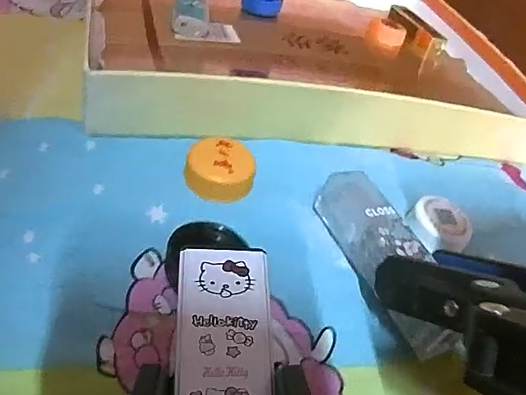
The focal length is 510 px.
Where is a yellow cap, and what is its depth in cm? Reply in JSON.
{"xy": [218, 168], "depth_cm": 20.5}
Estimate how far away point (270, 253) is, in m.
0.195
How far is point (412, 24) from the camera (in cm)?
36.6
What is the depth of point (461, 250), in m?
0.210
